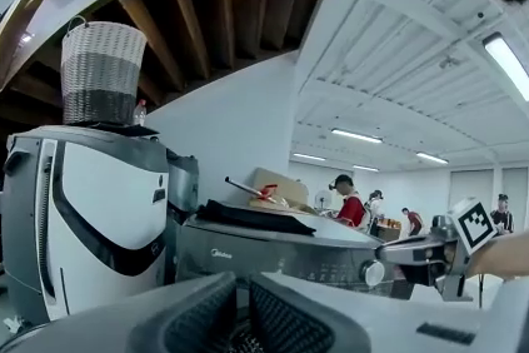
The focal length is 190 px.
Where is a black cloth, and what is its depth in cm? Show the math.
Pixel: (214, 212)
Edge pixels: (199, 208), (314, 231)
Apparent size = √((314 - 199)² + (231 - 208)²) = 117 px
Real size ≈ 34.5 cm
Depth = focal length × real size / apparent size = 190 × 34.5 / 117 = 56.0 cm
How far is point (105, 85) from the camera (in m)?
0.61
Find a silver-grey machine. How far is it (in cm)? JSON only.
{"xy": [84, 212], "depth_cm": 49.9}
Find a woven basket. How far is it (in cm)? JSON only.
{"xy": [103, 54], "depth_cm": 55.4}
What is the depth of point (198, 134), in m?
1.88
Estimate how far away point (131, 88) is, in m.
0.72
